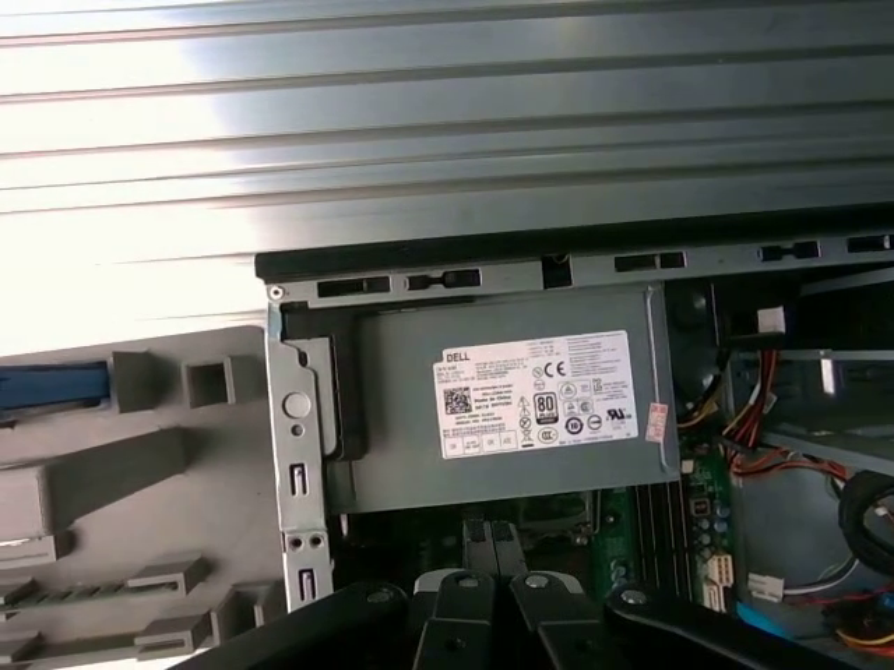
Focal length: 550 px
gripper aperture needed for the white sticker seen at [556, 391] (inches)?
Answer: 1.6 inches, roughly.
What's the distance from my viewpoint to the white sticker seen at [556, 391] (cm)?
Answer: The white sticker seen at [556, 391] sits about 21.8 centimeters away.
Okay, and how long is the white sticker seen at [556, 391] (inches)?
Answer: Roughly 3.0 inches at its longest.
